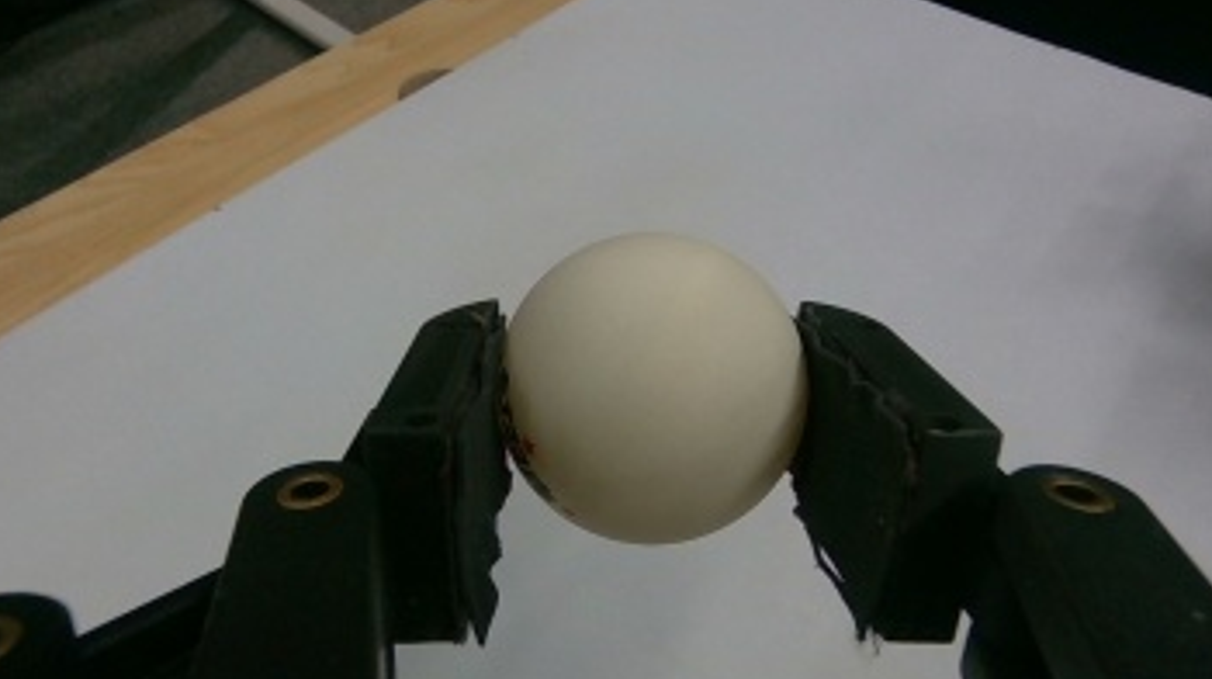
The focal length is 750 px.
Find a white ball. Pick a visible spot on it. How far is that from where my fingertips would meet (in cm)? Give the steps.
Where the fingertips would meet: pixel (646, 383), depth ≈ 11.2 cm
White ball: pixel (656, 375), depth ≈ 8.9 cm
Forward = object depth − fingertip depth = 8.9 − 11.2 = -2.3 cm
Right of the fingertips ≈ -0.1 cm
Down from the fingertips ≈ -0.2 cm
Straight-line distance = √(forward² + right² + down²) = √((-2.3)² + (-0.1)² + (-0.2)²) = 2.3 cm
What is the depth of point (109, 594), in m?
0.230
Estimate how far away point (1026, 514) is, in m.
0.066
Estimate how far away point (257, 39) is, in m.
1.547
